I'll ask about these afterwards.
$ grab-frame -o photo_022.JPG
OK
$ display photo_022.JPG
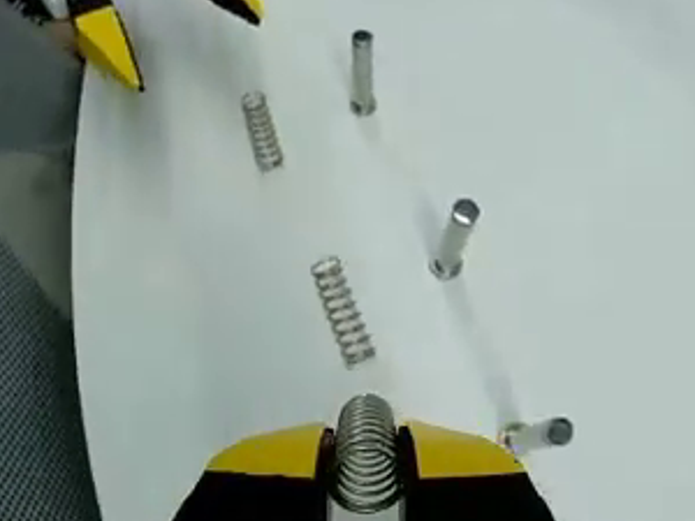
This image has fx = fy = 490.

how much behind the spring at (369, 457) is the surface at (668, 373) roughly 0.101m
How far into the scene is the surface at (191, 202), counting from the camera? roughly 0.272m
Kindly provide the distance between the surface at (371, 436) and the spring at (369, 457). roughly 0.008m
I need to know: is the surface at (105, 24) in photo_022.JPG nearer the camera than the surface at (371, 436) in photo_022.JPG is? no
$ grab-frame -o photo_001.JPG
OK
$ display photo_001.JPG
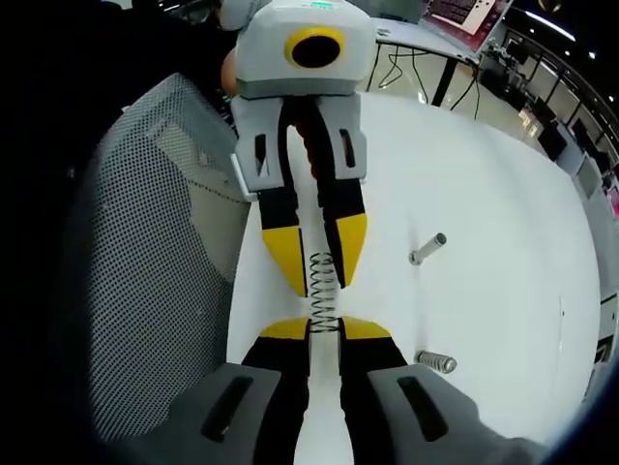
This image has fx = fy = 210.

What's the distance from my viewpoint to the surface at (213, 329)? roughly 0.196m
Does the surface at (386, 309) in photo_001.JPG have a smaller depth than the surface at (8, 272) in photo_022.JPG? yes
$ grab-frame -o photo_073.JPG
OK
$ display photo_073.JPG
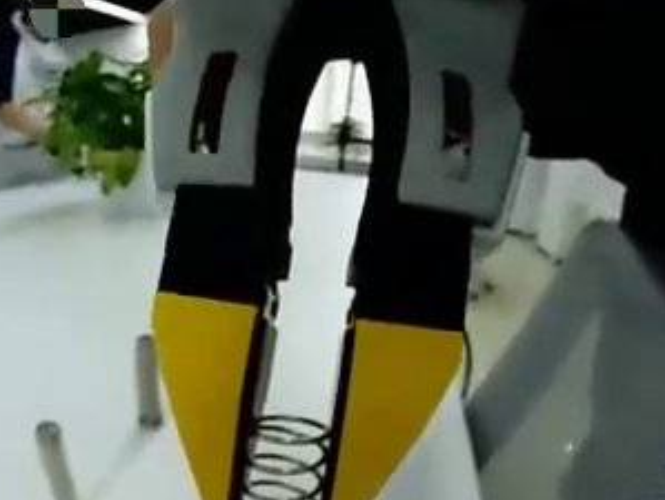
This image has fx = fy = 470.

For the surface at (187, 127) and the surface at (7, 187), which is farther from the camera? the surface at (7, 187)
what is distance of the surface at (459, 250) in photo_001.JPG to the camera roughly 0.210m
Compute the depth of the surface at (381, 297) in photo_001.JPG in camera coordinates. roughly 0.192m
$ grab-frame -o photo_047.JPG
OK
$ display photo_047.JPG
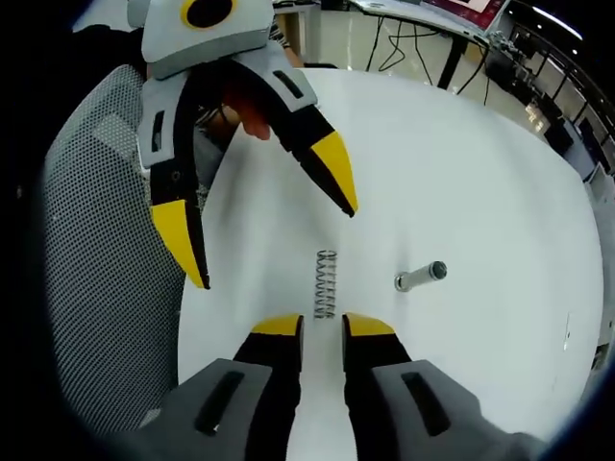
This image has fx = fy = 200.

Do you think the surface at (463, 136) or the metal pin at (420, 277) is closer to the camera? the metal pin at (420, 277)
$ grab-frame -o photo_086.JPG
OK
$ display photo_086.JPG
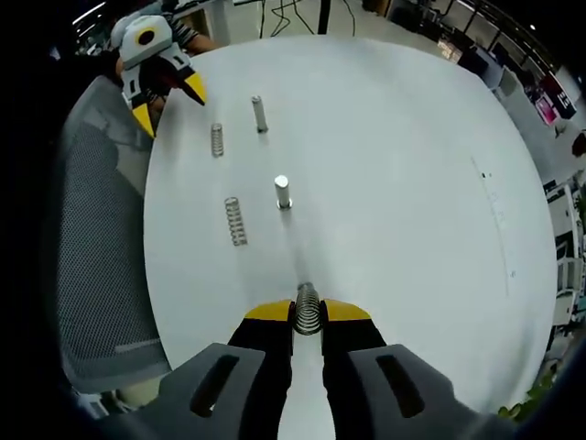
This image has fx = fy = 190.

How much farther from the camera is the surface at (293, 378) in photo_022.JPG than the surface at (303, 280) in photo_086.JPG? 0.035m
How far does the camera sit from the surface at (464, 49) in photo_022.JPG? roughly 0.315m
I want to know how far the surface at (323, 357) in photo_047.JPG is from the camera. roughly 0.131m
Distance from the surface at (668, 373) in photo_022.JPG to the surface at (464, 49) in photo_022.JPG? roughly 0.249m
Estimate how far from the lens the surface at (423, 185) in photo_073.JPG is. roughly 0.093m
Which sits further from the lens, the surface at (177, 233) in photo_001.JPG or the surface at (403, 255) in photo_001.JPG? the surface at (403, 255) in photo_001.JPG
